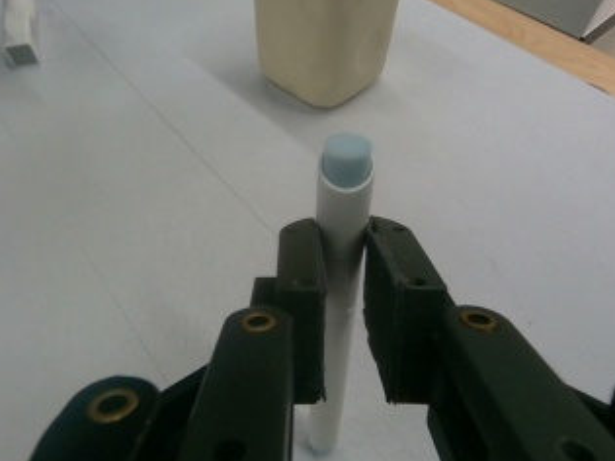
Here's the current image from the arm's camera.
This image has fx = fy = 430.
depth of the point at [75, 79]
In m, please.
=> Its depth is about 0.33m.
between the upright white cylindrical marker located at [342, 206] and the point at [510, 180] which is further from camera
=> Probably the point at [510, 180].
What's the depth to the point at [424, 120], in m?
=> The depth is 0.32m.
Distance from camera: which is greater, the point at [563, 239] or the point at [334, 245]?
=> The point at [563, 239] sits farther back.
